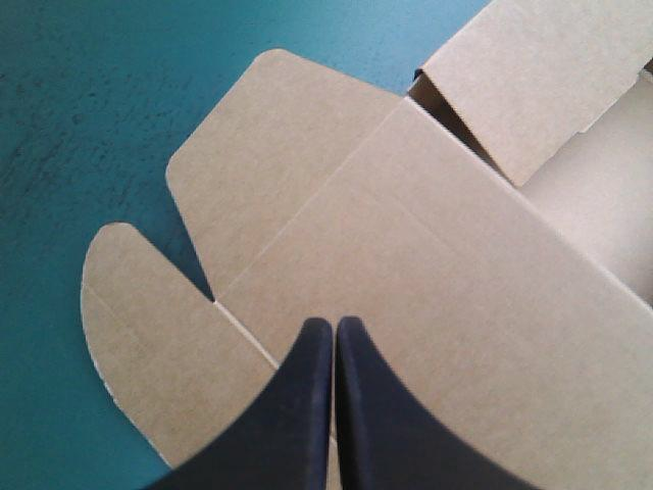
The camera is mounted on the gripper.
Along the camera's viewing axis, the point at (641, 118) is 40 centimeters out.
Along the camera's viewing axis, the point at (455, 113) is 32 centimeters out.
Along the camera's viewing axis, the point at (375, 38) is 43 centimeters out.
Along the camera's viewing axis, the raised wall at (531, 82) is 32 centimeters out.
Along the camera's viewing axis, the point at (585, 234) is 38 centimeters out.
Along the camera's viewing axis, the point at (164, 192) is 40 centimeters out.
